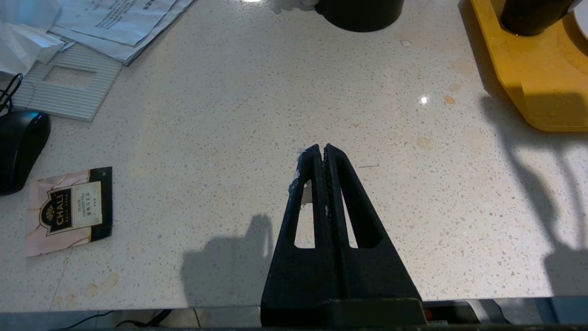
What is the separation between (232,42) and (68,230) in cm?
33.1

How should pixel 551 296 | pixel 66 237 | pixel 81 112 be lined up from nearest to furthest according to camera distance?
1. pixel 551 296
2. pixel 66 237
3. pixel 81 112

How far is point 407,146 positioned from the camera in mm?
369

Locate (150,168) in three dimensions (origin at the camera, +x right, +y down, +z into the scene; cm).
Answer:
(-17.9, -0.1, 36.7)

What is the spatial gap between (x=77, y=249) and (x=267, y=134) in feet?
0.83

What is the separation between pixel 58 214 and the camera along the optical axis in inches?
13.64

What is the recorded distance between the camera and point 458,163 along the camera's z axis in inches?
14.11

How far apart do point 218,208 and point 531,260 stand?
34.4 cm

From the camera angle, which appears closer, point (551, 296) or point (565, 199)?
point (551, 296)

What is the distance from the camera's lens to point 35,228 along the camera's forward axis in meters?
0.34

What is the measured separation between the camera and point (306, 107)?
397mm

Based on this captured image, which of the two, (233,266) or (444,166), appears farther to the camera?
(444,166)

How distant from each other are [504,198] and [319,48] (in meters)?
0.31

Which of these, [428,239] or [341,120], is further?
[341,120]

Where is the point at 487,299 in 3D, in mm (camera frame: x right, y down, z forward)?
(197, 134, 301)

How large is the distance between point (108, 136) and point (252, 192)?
0.21 metres

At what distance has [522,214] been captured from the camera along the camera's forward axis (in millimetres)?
332

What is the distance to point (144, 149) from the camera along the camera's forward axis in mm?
379

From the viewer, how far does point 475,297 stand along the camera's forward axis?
299 millimetres

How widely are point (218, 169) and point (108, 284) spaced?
6.70 inches

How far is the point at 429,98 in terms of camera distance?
399 mm

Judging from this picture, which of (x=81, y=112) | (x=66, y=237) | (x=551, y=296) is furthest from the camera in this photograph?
(x=81, y=112)

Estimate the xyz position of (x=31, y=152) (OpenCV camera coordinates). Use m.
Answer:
(-0.333, -0.021, 0.373)
